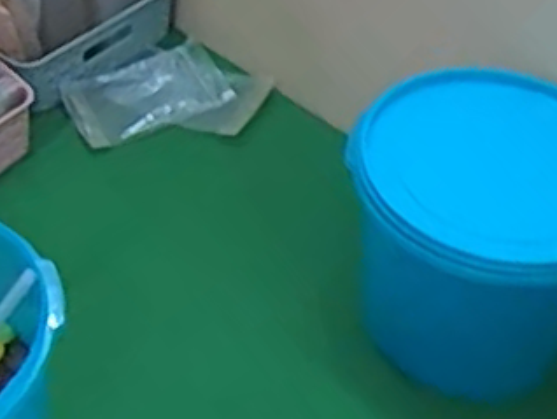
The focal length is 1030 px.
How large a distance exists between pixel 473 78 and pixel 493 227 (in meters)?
0.142

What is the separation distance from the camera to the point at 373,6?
3.780 feet

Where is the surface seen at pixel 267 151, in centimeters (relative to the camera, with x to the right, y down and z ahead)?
(-1.2, -5.9, 105.3)

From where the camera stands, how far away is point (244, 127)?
3.504ft

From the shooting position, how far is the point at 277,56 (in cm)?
118.3

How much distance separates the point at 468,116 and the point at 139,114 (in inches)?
15.00

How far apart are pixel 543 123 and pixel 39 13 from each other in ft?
1.654

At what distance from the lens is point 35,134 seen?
3.445ft

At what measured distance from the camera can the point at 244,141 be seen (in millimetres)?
1061

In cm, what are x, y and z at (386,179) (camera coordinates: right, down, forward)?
(8.1, -2.3, 79.9)

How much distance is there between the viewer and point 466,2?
3.857 feet

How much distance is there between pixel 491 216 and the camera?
0.775m

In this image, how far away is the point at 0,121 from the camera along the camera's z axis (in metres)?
0.966

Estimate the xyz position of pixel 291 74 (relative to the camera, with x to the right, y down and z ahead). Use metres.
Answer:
(0.015, -0.157, 1.201)

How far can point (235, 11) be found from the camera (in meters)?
1.139
